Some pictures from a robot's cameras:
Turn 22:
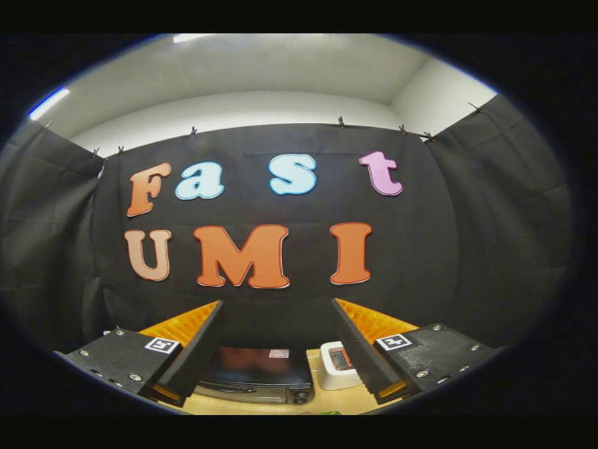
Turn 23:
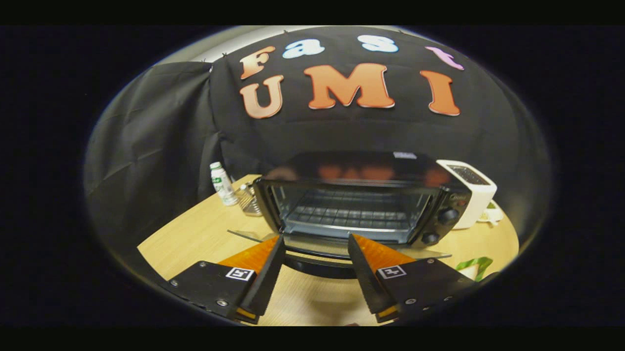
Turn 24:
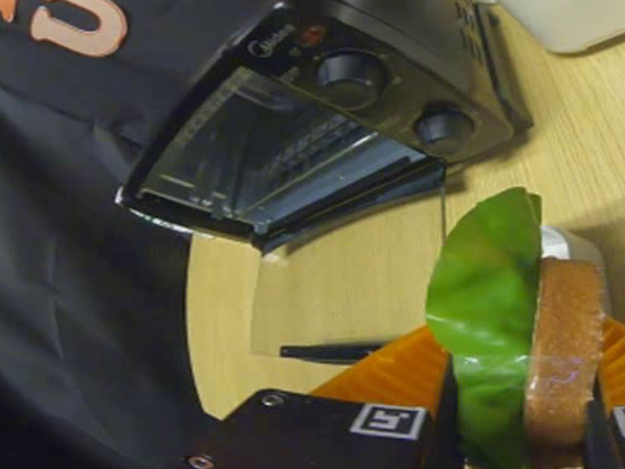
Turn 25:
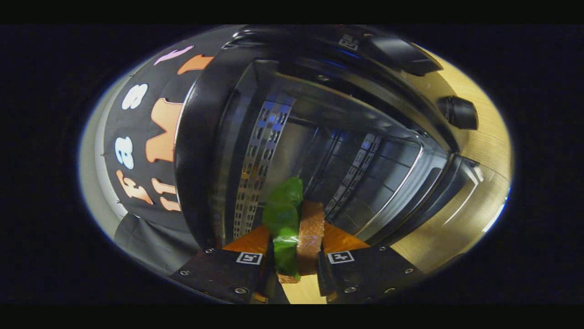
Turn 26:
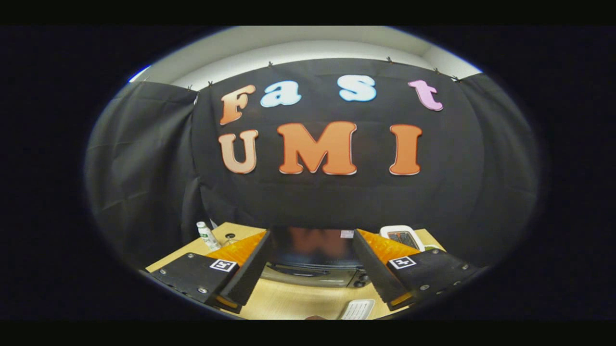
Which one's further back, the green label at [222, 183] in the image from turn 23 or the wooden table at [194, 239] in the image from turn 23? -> The green label is deeper.
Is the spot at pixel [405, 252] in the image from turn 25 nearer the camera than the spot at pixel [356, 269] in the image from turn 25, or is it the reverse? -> The spot at pixel [356, 269] in the image from turn 25 is closest.
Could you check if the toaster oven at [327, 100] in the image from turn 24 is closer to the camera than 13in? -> yep
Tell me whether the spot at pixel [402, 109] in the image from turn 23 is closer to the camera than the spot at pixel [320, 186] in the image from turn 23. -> nope
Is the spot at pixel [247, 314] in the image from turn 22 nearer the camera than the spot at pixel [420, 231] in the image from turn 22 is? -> yep
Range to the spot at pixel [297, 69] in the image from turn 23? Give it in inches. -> Roughly 26.3in from the viewpoint.
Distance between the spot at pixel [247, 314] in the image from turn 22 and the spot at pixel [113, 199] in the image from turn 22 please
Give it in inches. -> Estimated: 41.1in.
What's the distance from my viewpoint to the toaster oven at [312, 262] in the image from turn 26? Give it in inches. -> Approximately 14.2in.
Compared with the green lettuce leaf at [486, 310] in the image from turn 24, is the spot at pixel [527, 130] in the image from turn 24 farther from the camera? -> yep
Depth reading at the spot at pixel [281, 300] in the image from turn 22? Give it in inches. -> 30.5in or so.
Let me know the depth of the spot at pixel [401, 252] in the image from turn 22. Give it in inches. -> The depth is 34.2in.
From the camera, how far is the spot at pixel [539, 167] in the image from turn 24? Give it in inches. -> Its depth is about 9.0in.
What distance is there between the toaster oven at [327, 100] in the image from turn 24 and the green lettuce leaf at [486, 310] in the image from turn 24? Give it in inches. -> That's roughly 6.1in.
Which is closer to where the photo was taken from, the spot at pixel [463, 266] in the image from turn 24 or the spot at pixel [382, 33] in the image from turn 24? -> The spot at pixel [463, 266] in the image from turn 24, by the look of it.
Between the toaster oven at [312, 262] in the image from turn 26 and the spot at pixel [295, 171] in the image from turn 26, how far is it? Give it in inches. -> Close to 21.7in.
